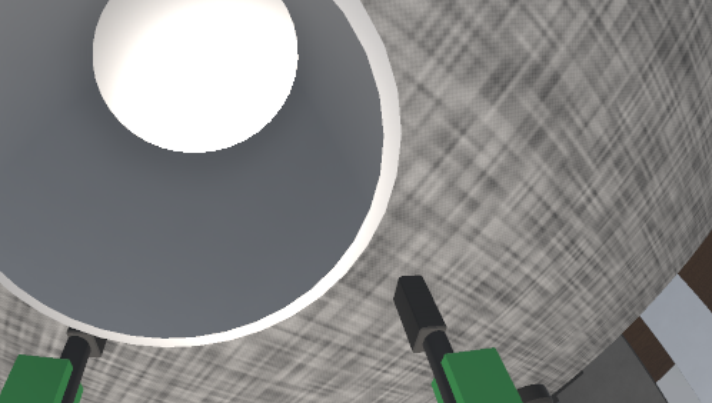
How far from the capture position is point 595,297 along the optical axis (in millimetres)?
301

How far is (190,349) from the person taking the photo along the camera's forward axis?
8.61 inches

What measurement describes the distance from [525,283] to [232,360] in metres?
0.20

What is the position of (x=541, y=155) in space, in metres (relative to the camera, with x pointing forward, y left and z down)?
(0.208, -0.101, -0.025)

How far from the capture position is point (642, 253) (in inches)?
11.46

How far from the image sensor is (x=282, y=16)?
0.14 metres

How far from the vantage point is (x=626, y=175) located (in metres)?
0.24

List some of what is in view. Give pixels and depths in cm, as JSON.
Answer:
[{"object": "mug", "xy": [166, 113], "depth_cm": 14.5}]

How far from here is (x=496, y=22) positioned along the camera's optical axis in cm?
16.5

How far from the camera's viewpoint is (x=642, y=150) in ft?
0.76

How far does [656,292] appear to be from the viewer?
33.9 cm

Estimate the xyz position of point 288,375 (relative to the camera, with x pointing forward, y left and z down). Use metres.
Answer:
(0.251, 0.041, 0.114)
